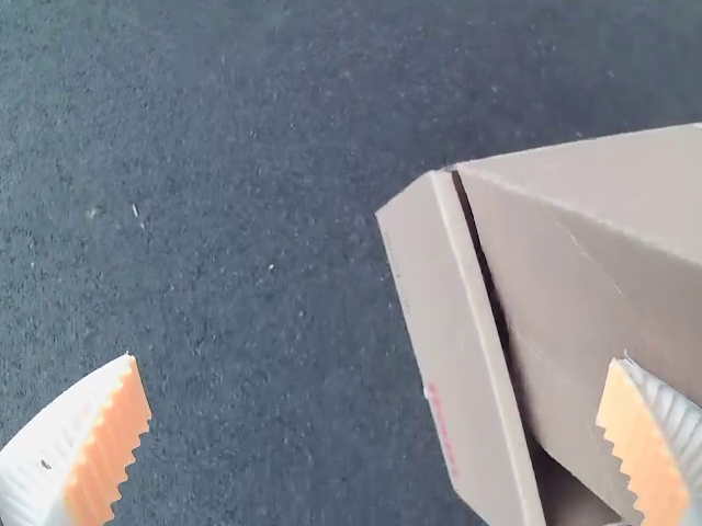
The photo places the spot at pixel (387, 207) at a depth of 9.0 in.
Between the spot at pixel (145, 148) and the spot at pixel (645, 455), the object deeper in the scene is the spot at pixel (145, 148).
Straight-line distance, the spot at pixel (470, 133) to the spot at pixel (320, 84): 2.7 in.
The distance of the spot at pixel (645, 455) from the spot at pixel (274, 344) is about 6.4 in.
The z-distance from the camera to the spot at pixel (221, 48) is 9.3 in.
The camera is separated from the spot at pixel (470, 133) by 10.1 in.
